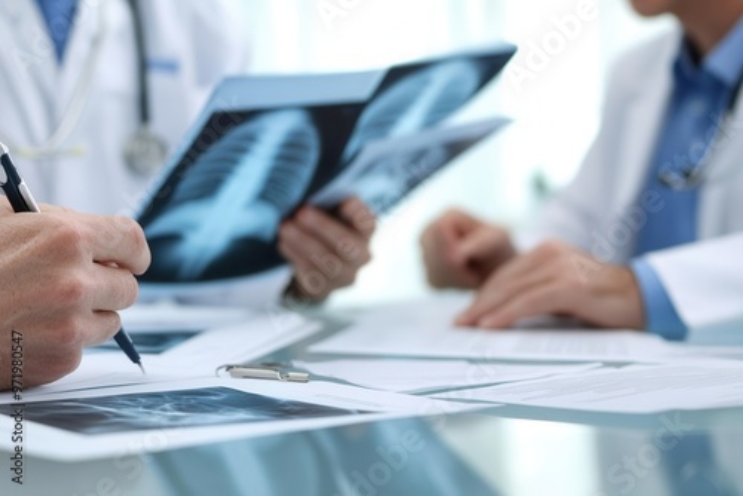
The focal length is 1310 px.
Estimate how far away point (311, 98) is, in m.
1.050
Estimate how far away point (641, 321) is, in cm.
115.1
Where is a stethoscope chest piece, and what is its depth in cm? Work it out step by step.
Location: (144, 152)
Edge pixels: (144, 126), (146, 175)
Apparent span = sqrt((146 - 144)^2 + (175 - 126)^2) = 49 px
Real span: about 5.3 cm
Distance = focal length * real span / apparent span = 1310 * 5.3 / 49 = 141.7 cm
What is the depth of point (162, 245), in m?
1.163
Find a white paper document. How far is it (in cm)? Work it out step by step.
Location: (482, 345)
Edge pixels: (309, 348), (666, 348)
Apparent span = 666 - 309 = 357 px
Real span: about 29.3 cm
Distance = focal length * real span / apparent span = 1310 * 29.3 / 357 = 107.5 cm
